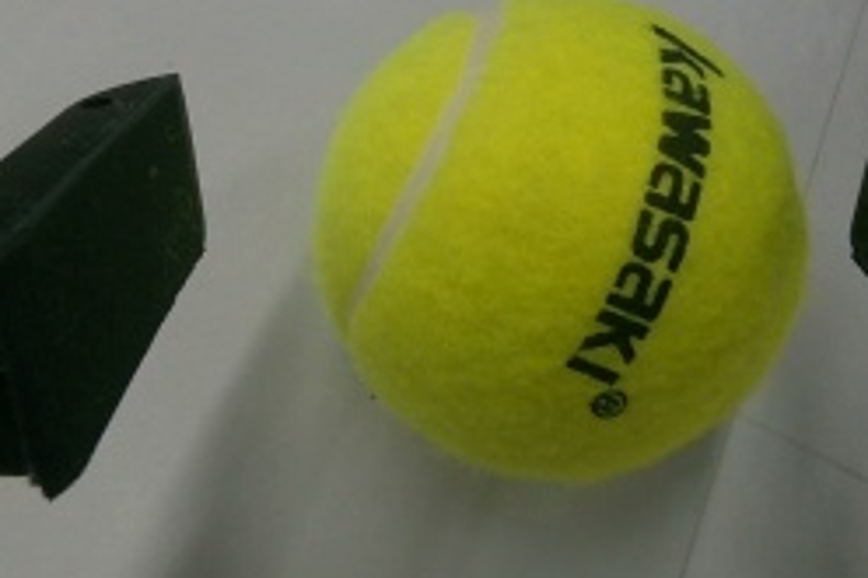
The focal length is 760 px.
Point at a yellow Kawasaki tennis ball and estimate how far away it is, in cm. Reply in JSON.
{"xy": [558, 222], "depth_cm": 7.8}
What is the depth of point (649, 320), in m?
0.08
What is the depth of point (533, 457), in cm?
8.8
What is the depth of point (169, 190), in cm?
9.1
